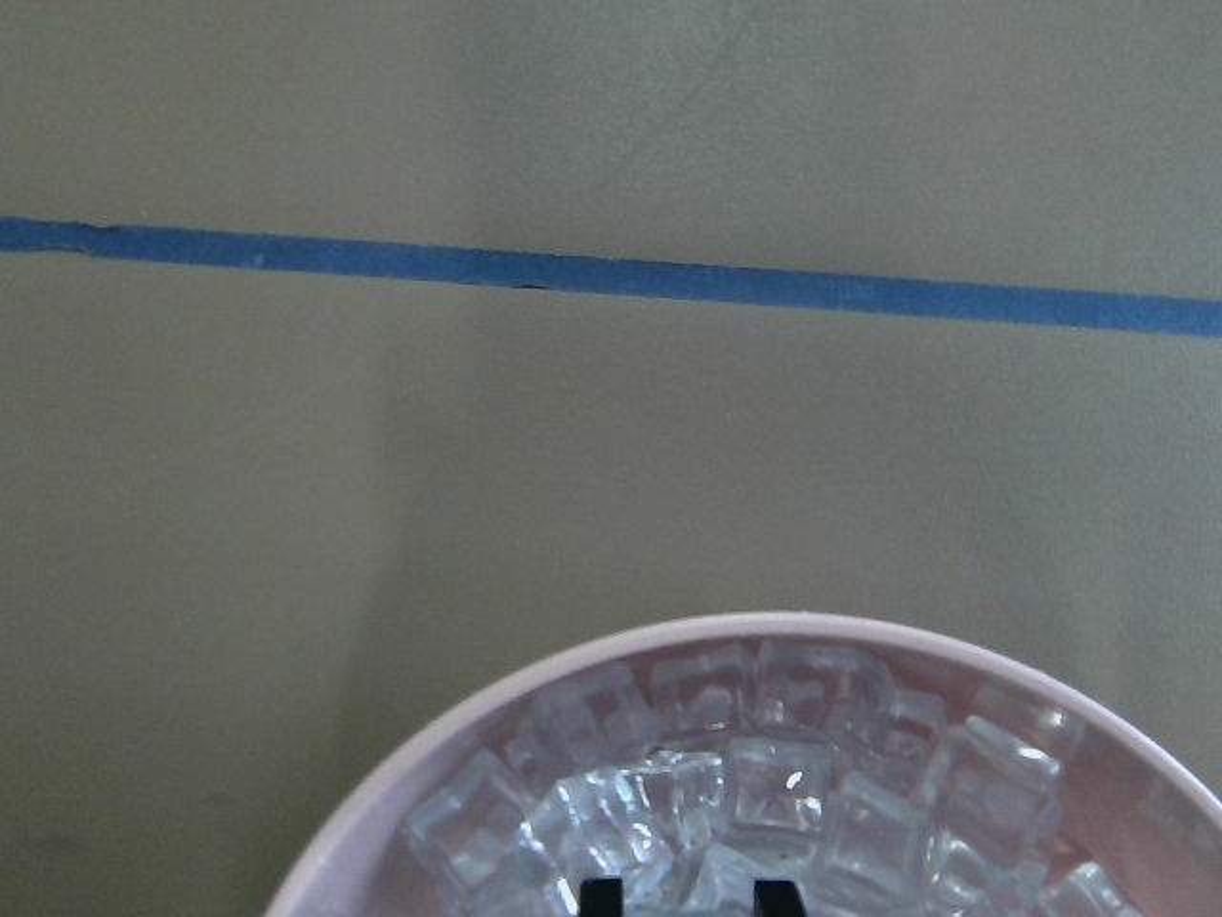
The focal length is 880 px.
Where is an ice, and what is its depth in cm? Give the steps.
Pixel: (778, 782)
Edge pixels: (727, 781), (826, 789)
Span in the image = √((826 - 727)² + (789 - 781)²) = 99 px
Actual span ≈ 2.2 cm
Depth = focal length · actual span / span in the image = 880 · 2.2 / 99 = 19.6 cm
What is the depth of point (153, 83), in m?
0.251
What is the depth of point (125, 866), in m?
0.251
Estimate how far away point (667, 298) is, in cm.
24.8
